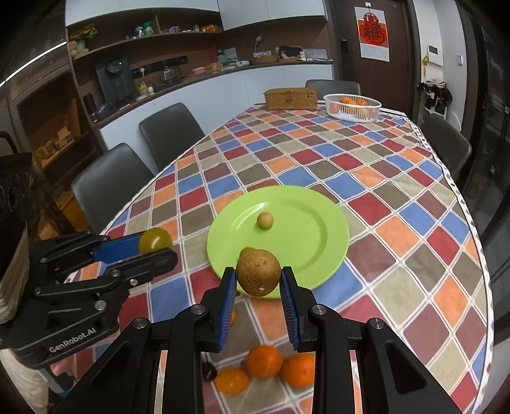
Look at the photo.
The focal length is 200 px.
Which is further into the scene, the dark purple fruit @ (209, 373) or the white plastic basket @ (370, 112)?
the white plastic basket

